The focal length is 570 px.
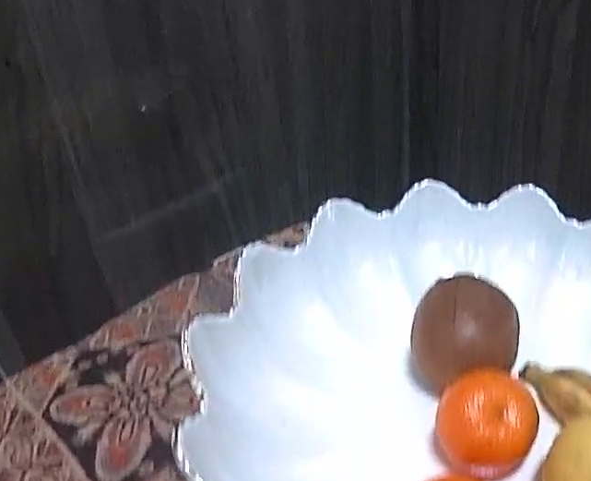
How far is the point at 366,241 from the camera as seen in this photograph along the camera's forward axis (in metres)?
0.330

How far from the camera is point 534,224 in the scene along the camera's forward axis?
327 millimetres

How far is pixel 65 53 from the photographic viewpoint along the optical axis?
1.168 feet

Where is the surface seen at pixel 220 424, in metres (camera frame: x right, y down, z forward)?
(-0.032, 0.074, 0.224)

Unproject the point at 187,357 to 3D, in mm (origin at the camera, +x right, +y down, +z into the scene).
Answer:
(-47, 49, 239)

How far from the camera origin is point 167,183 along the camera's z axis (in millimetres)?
446

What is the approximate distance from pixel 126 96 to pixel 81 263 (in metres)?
0.130

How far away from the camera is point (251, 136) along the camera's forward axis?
47.8cm

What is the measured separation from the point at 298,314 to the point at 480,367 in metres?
0.099

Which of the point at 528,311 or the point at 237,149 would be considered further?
the point at 237,149

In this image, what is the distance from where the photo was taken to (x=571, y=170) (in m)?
0.431

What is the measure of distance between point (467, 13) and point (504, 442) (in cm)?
38.0

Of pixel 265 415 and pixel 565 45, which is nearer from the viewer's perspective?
pixel 265 415

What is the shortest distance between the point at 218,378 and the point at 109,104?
0.242 m

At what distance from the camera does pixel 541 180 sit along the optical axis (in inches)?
18.17

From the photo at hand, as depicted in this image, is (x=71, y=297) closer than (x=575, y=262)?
No

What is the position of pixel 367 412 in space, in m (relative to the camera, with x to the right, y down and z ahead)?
(0.036, 0.085, 0.273)

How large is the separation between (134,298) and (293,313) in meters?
0.214

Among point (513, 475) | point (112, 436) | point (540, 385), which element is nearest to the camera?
point (513, 475)

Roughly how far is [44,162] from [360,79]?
0.288 meters

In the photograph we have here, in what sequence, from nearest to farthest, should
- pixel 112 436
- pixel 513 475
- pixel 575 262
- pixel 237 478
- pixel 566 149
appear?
pixel 237 478 < pixel 513 475 < pixel 112 436 < pixel 575 262 < pixel 566 149

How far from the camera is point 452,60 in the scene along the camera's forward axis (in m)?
0.495

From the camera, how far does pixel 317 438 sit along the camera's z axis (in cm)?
25.6
